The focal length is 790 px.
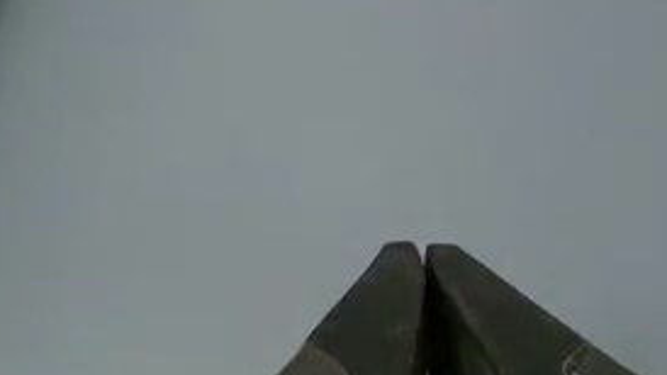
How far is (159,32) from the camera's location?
24.0 cm

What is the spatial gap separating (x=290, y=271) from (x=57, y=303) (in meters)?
0.072

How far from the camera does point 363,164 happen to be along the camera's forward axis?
21.0 cm

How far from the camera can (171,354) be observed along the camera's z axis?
21.4cm

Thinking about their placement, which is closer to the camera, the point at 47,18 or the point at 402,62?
the point at 402,62

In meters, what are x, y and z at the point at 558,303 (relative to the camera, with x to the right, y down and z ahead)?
(0.053, 0.027, 0.187)

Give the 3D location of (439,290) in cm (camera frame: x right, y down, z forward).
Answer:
(1.2, 1.2, 9.0)

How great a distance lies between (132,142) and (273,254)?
0.058 m

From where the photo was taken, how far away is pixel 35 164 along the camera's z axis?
24.3 centimetres

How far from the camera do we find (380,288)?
0.090 metres

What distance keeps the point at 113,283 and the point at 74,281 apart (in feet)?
0.043

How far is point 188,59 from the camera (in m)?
0.235

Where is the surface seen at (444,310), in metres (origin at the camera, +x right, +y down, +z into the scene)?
(0.012, 0.013, 0.087)

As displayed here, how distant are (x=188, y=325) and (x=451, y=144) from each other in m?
0.085

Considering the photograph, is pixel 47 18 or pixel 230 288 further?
pixel 47 18

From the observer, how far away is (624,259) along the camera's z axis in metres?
0.184

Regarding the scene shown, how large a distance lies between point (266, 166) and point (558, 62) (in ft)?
0.272

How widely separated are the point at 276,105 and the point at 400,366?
15.8cm

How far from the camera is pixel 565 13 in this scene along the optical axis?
7.97 inches

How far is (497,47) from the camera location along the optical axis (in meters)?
0.206
